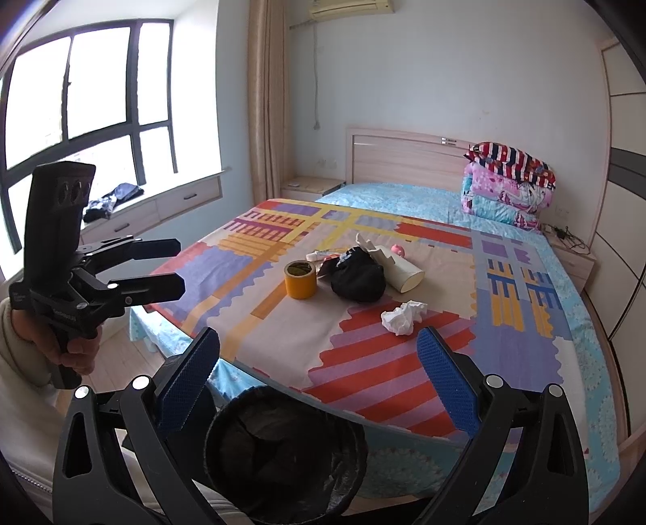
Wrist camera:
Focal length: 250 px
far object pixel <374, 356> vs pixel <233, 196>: pixel <233, 196>
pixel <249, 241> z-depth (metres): 0.53
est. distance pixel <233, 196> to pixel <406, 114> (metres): 1.58
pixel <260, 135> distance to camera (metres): 1.76
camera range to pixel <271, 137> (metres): 1.84
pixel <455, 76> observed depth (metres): 1.33
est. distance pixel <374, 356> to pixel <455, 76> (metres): 2.15
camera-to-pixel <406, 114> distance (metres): 1.69
